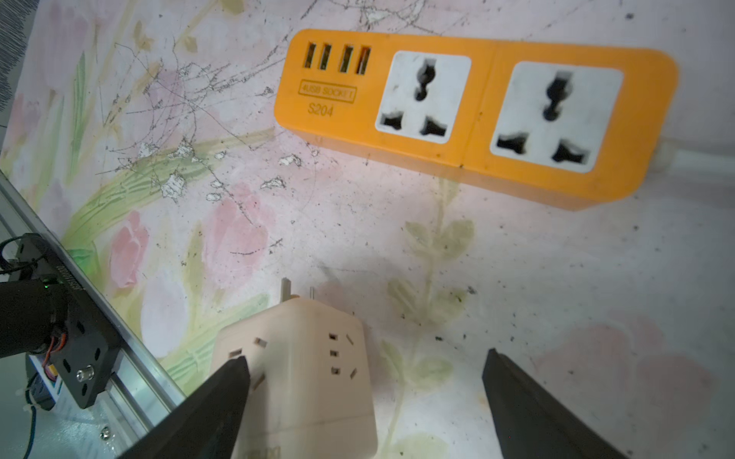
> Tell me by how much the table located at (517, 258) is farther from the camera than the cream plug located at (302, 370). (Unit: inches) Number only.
1.3
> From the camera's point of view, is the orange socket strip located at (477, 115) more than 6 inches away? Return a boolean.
False
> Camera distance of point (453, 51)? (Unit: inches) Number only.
4.2
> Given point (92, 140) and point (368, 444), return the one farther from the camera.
point (92, 140)
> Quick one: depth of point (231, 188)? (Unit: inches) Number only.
7.6
